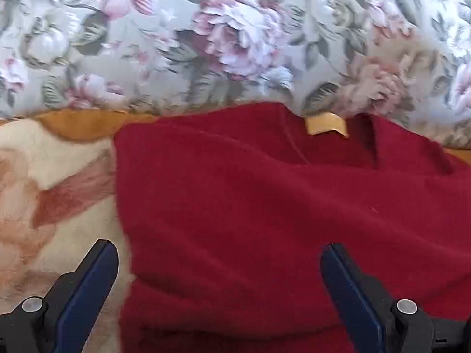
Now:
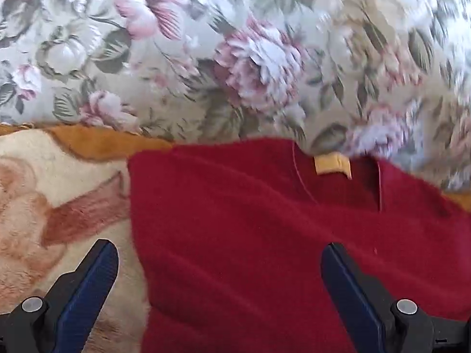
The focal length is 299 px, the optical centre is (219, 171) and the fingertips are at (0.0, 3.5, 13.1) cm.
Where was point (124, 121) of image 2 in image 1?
[111, 100]
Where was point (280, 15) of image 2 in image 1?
out of view
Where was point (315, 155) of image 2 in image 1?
[306, 116]
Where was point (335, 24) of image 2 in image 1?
out of view
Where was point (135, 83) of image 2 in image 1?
[116, 62]
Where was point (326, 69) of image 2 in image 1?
[308, 27]
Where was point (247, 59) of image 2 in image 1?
[224, 25]
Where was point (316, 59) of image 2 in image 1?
[296, 19]
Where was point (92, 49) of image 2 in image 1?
[71, 35]
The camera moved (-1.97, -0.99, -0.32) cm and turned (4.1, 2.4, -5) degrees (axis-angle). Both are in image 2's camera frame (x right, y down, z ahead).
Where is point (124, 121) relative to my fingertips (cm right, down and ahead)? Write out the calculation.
In image 1: (111, 100)
Lens distortion: too large to triangulate
Depth by eye ≈ 27.0 cm
Right of the camera ≈ -9.0 cm
Down from the camera ≈ -4.8 cm
From the fingertips = (right, down, depth) - fingertips = (-9.0, -4.8, 27.0) - (0.0, 3.5, 13.1) = (-9.0, -8.3, 13.9) cm
Would the fingertips close on that exact spot? no
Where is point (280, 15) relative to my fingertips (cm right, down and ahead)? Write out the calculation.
In image 1: out of view, so can't triangulate
Depth by eye ≈ 24.0 cm
Right of the camera ≈ 5.5 cm
Down from the camera ≈ -14.2 cm
From the fingertips = (right, down, depth) - fingertips = (5.5, -14.2, 24.0) - (0.0, 3.5, 13.1) = (5.5, -17.7, 10.9) cm
Would the fingertips close on that exact spot? no
